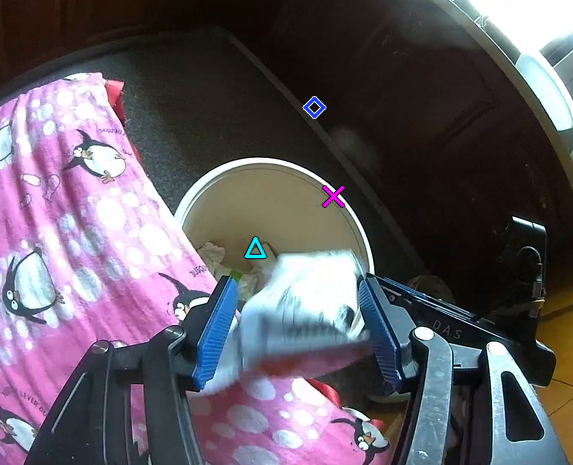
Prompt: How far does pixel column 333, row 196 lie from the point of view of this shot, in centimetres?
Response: 36.9 cm.

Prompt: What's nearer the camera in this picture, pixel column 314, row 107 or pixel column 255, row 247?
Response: Pixel column 255, row 247.

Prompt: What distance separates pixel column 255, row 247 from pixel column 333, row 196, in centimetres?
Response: 21.8 cm.

